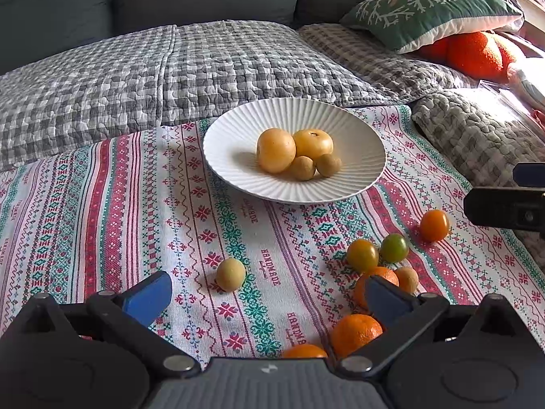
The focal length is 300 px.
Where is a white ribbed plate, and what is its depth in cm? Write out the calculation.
Position in the image: (231, 138)
Endpoints: (204, 140), (385, 161)
Size in the image = sqrt((385 - 204)^2 + (161 - 140)^2) = 182 px
Real size ≈ 20.9 cm
Depth = focal length * real size / size in the image = 300 * 20.9 / 182 = 34.5 cm
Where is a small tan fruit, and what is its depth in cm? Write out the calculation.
Position in the image: (303, 169)
Endpoints: (292, 162), (314, 174)
Size in the image = sqrt((314 - 292)^2 + (174 - 162)^2) = 25 px
Real size ≈ 2.7 cm
Depth = focal length * real size / size in the image = 300 * 2.7 / 25 = 32.4 cm
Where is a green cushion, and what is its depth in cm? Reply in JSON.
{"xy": [413, 15], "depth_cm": 47.5}
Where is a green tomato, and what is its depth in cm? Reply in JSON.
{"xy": [393, 246], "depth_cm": 26.3}
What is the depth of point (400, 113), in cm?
43.1
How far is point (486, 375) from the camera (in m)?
0.044
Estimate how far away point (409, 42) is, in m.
0.493
